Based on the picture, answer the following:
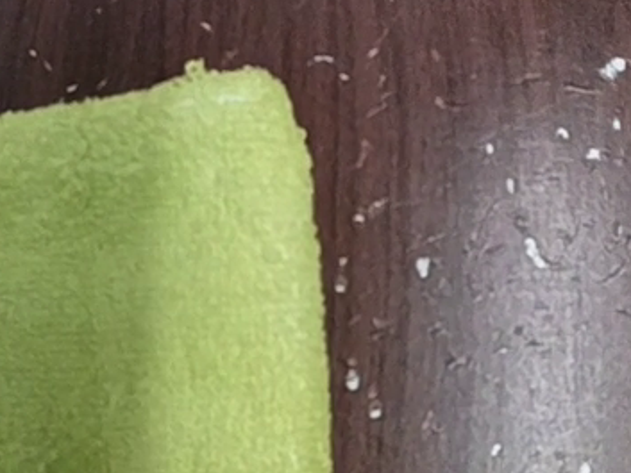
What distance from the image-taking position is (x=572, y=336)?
0.331 feet

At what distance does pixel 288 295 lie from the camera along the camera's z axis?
8.6 centimetres

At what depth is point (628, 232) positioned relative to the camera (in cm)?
10.6

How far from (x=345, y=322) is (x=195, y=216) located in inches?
1.25

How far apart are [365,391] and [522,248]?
0.126 ft

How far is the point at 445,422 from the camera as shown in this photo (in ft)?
0.319

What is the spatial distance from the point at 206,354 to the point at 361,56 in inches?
2.58

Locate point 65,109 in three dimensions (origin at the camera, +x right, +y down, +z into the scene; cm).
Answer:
(-4.2, -2.3, 9.5)

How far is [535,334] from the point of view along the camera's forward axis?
0.332 ft

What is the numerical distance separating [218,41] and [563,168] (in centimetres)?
7.1

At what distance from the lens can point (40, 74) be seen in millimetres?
115

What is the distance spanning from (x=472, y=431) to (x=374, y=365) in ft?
0.068

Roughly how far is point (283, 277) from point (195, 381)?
0.065 ft

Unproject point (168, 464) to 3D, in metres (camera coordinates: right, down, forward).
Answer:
(-0.021, 0.033, 0.081)

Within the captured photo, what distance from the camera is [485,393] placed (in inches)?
3.87

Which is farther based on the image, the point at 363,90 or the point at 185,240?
the point at 363,90

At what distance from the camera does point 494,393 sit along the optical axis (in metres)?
0.098

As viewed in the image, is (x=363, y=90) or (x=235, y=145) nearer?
(x=235, y=145)

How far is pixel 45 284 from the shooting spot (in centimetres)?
9.0

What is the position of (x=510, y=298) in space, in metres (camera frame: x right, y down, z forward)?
(0.035, 0.010, 0.103)

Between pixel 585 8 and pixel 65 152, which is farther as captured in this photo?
pixel 585 8
